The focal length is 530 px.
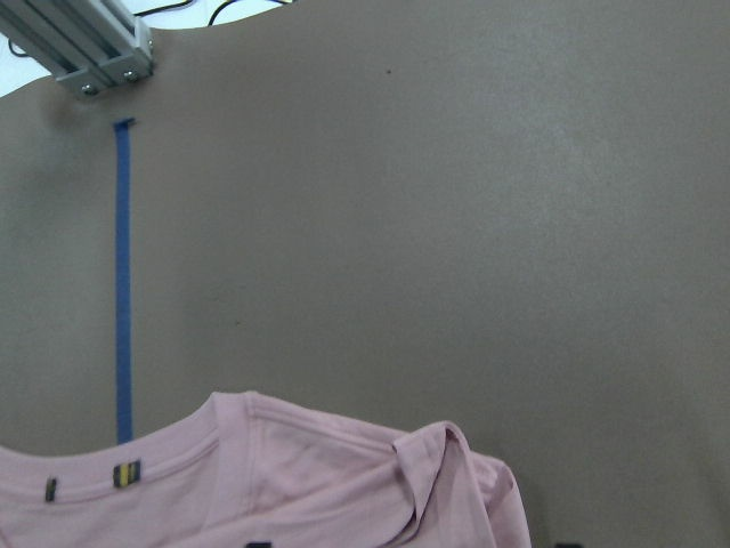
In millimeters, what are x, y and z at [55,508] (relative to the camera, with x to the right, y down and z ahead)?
(-174, 132, 293)

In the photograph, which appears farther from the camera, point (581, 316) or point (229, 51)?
point (229, 51)

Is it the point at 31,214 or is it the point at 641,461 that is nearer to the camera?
the point at 641,461

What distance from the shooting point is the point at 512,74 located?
0.305m

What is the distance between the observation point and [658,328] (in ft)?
0.810

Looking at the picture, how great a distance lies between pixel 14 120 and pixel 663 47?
44.0cm

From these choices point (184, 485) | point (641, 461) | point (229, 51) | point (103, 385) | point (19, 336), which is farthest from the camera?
point (229, 51)

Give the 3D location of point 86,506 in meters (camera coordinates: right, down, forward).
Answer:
(-0.154, 0.129, 0.289)

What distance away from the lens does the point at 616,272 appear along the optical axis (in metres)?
0.259

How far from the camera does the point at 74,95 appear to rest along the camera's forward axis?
15.01 inches

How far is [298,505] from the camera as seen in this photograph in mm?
260

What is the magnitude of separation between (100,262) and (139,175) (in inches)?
2.45

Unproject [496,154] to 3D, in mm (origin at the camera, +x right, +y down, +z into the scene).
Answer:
(72, -65, 293)

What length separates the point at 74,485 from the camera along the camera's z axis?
0.295m

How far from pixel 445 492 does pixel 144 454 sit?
165 mm

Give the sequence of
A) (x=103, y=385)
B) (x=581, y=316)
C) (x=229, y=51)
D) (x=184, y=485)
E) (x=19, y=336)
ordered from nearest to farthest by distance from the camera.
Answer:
1. (x=581, y=316)
2. (x=184, y=485)
3. (x=103, y=385)
4. (x=19, y=336)
5. (x=229, y=51)

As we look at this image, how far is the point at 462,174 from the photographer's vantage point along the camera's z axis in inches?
11.58

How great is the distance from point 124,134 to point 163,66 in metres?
0.055

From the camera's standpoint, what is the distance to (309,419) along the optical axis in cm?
27.2

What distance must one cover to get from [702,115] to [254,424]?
0.283 meters

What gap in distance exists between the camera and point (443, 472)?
248 mm

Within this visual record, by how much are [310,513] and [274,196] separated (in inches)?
6.96

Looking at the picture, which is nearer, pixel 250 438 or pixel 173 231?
pixel 250 438
